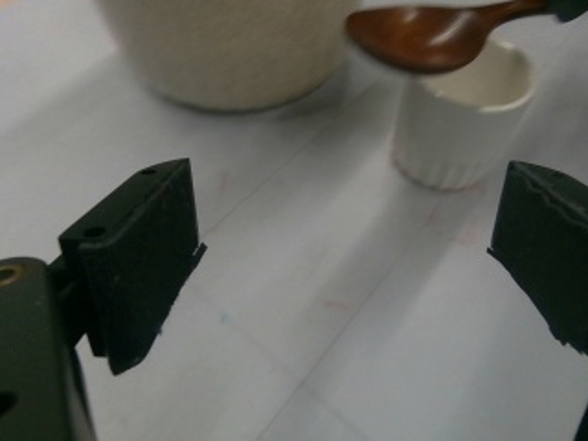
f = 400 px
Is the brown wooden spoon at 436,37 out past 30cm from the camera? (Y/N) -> N
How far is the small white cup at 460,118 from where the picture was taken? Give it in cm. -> 18.7
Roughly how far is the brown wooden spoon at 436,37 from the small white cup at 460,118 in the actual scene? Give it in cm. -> 4.4
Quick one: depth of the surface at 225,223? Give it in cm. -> 23.2
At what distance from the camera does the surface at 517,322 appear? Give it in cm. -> 19.4
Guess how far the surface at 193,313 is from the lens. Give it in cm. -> 20.4
